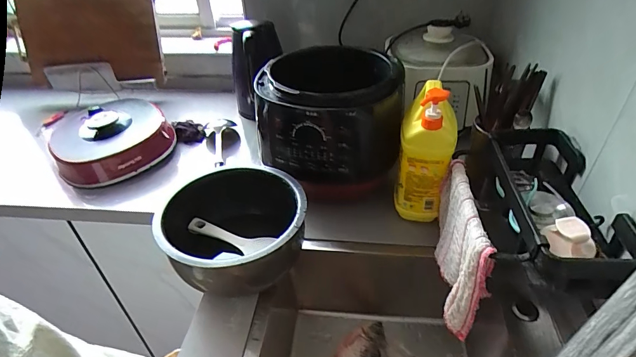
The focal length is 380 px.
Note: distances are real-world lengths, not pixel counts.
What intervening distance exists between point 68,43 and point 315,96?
904mm

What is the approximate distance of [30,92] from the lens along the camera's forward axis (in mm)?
1241

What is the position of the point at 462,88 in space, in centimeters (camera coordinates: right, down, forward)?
(33.4, -20.7, 87.0)

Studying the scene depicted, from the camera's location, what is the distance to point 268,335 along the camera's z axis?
770mm

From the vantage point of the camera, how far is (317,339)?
758 mm

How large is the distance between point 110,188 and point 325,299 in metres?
0.550

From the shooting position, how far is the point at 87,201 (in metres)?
0.882

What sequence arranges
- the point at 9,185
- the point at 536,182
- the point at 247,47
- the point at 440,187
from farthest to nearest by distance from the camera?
the point at 9,185
the point at 247,47
the point at 440,187
the point at 536,182

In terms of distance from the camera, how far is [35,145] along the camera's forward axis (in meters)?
1.637

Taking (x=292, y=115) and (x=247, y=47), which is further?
(x=247, y=47)

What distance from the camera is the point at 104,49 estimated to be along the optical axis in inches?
43.85

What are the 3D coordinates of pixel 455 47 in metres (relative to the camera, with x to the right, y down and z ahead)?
(0.324, -0.307, 0.890)

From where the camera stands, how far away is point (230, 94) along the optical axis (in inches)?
46.96

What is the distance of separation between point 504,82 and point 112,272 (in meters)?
1.056

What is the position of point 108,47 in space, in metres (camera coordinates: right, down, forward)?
(-0.604, -0.377, 1.108)

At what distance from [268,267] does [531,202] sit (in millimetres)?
399

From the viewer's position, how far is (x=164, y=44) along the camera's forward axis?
124.1 cm

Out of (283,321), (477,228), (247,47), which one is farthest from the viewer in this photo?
(247,47)

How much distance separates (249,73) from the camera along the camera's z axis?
3.638 ft

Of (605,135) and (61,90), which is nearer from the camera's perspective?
(605,135)

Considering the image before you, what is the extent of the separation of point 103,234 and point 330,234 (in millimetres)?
584

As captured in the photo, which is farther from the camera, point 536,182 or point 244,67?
point 244,67

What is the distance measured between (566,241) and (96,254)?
104.2 cm
